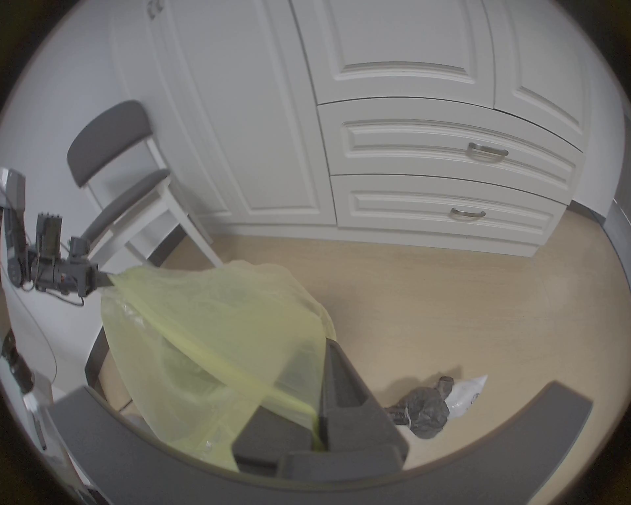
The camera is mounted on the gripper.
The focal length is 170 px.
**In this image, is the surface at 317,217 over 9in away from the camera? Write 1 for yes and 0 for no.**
1

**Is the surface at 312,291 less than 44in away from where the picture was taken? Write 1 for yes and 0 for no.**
1

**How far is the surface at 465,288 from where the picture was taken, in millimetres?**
401mm.

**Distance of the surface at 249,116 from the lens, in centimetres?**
35.7cm.

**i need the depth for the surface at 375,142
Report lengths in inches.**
13.3in.

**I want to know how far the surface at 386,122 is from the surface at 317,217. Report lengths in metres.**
0.350m.

